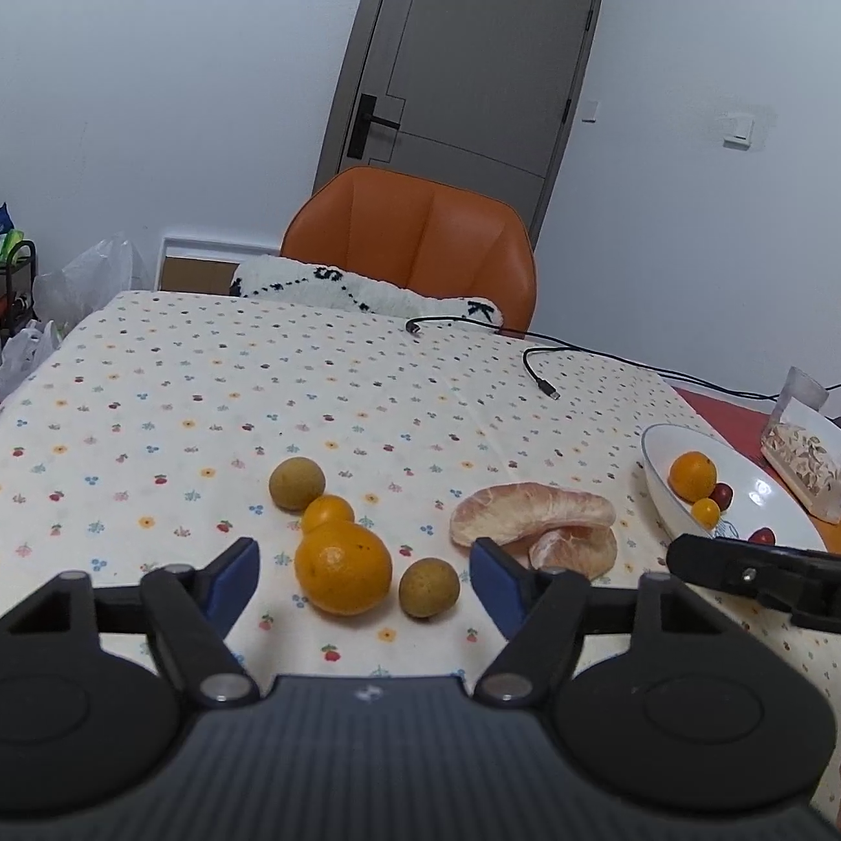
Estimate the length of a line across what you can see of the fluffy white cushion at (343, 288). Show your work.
Actual size ≈ 47.0 cm
Edge pixels: (235, 274), (499, 308)
Size in pixels = √((499 - 235)² + (308 - 274)²) = 266 px
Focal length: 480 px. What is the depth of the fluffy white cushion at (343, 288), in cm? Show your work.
Distance from the camera = focal length · actual size / size in pixels = 480 · 47.0 / 266 = 84.8 cm
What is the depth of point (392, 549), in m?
0.23
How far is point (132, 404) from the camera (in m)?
0.28
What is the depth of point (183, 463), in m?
0.25
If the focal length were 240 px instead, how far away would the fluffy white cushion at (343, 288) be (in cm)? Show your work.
Distance from the camera = focal length · actual size / size in pixels = 240 · 47.0 / 266 = 42.4 cm
